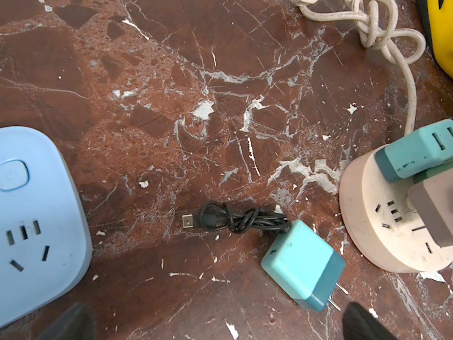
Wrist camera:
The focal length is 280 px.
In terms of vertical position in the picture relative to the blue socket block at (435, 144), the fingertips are further down.
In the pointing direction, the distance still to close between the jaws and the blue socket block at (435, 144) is 11.8 cm.
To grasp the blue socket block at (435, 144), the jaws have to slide right.
